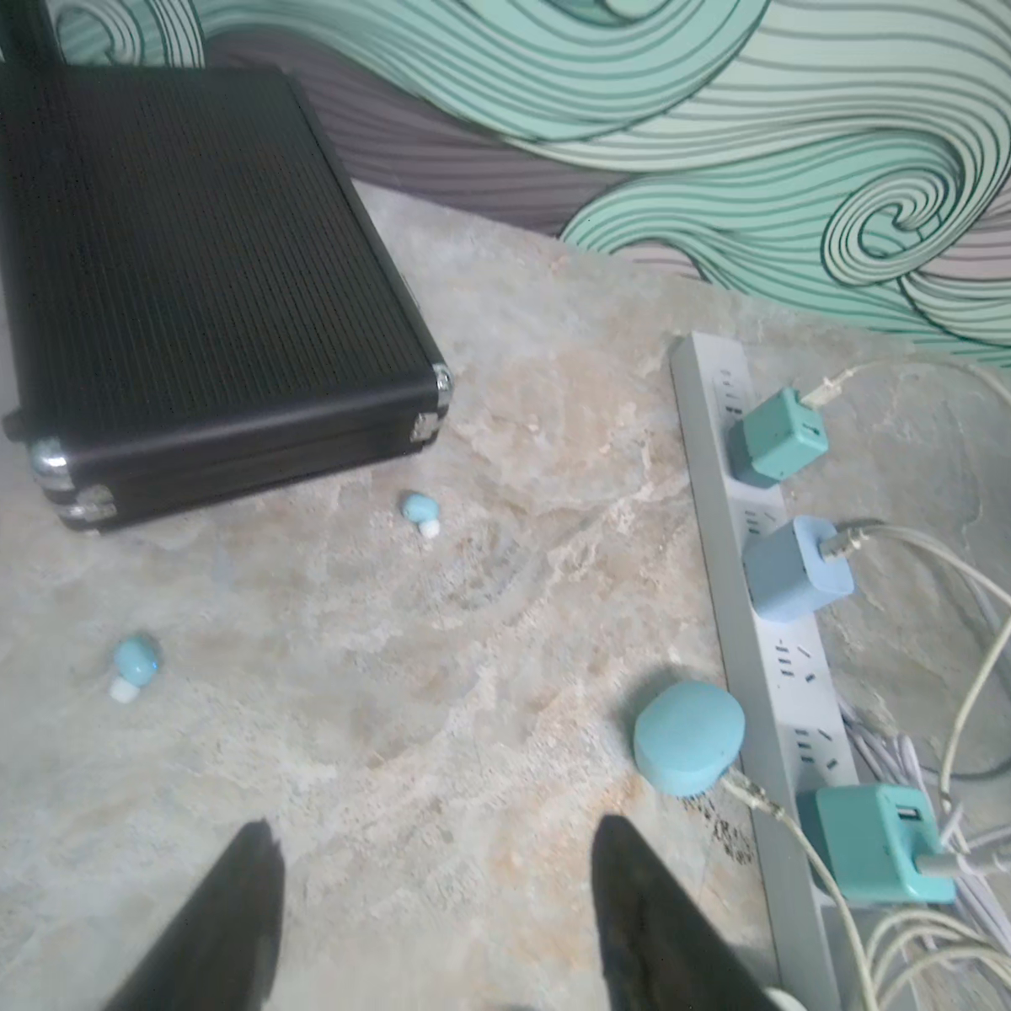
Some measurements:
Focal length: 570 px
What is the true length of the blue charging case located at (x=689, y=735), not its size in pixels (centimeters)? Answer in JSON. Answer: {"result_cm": 6.1}
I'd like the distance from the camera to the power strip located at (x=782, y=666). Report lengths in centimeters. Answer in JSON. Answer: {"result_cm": 31.3}
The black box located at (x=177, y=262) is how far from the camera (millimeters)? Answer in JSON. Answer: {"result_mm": 318}
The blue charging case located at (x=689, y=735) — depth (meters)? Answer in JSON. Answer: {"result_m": 0.280}
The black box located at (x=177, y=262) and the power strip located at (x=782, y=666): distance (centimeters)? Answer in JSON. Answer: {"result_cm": 39.8}
